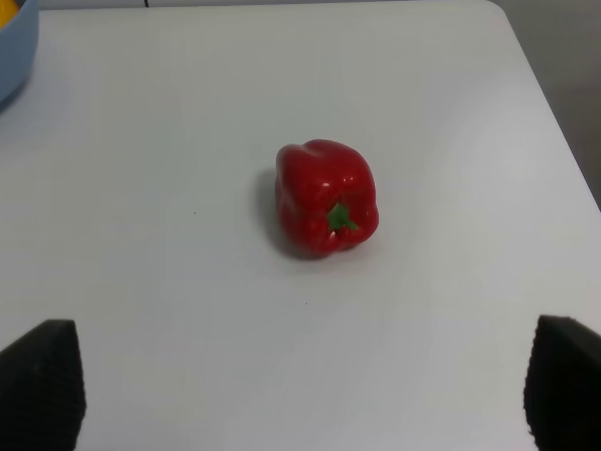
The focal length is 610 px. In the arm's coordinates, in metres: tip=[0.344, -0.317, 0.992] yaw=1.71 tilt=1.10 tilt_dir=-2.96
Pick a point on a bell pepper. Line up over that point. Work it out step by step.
Bell pepper: at (325, 190)
Where the gripper would land: below the picture
Gap right in the picture ~ 0.004 m
Gap up in the picture ~ 0.228 m
Picture right, in the arm's axes = (cos(yaw), sin(yaw)) = (cos(1.71), sin(1.71)) = (-0.139, 0.990)
Picture up, in the arm's axes = (-sin(yaw), cos(yaw)) = (-0.990, -0.139)
Move = gap right * picture right + gap up * picture up = 0.004 * (-0.139, 0.990) + 0.228 * (-0.990, -0.139) = (-0.226, -0.028) m
Target = tip + move = (0.344, -0.317) + (-0.226, -0.028) = (0.118, -0.345) m
Length of the move = sqrt((-0.226)**2 + (-0.028)**2) = 0.228 m
Lined up before the move (within 0.02 m)? 0.228 >= 0.02, so no
